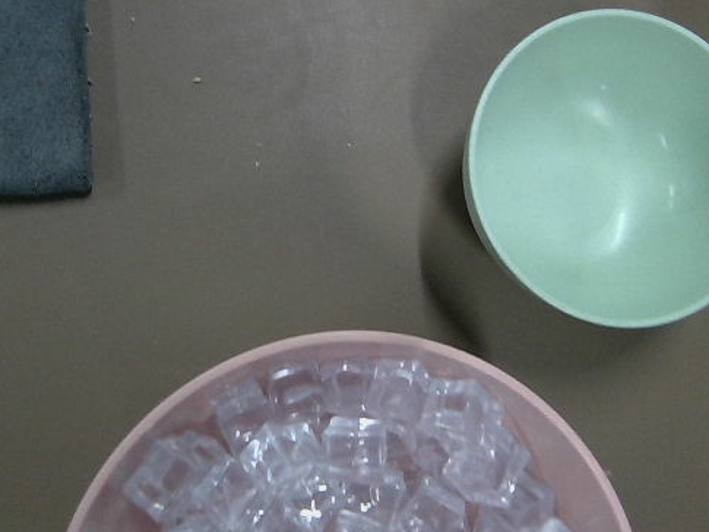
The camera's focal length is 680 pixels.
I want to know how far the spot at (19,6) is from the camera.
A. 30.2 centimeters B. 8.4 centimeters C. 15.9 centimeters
A
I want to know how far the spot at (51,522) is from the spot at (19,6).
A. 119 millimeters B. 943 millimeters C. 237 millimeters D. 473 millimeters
C
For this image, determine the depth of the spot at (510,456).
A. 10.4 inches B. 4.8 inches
A
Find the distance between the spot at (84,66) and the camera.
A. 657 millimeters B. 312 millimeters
B
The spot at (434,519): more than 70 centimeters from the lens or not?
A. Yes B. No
B
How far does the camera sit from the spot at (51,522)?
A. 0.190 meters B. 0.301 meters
B
